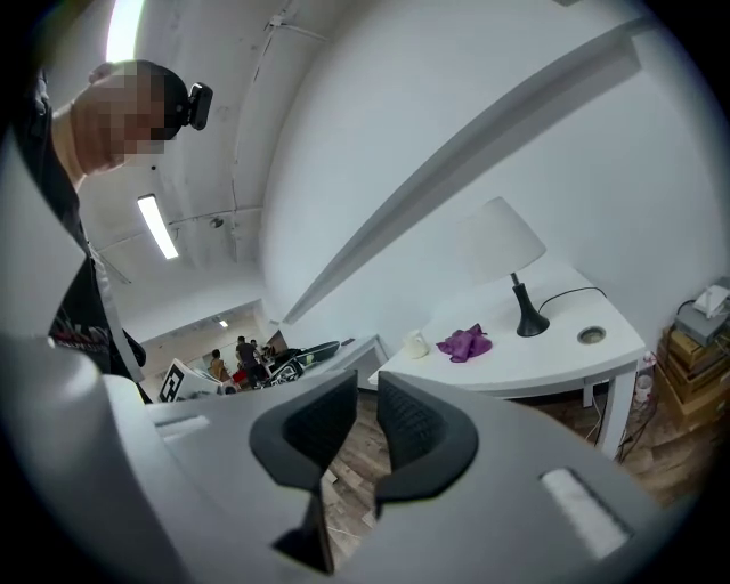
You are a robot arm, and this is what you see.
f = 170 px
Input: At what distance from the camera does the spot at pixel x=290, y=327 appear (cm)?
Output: About 319.3 centimetres from the camera.
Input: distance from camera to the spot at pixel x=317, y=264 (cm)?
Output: Approximately 152.1 centimetres.
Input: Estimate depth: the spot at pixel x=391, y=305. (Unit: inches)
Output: Somewhere near 49.1 inches.
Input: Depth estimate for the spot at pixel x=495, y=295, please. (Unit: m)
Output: 0.734 metres, roughly.
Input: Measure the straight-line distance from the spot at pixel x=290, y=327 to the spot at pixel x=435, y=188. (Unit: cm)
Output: It comes to 332.2 centimetres.
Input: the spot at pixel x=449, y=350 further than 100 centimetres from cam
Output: No
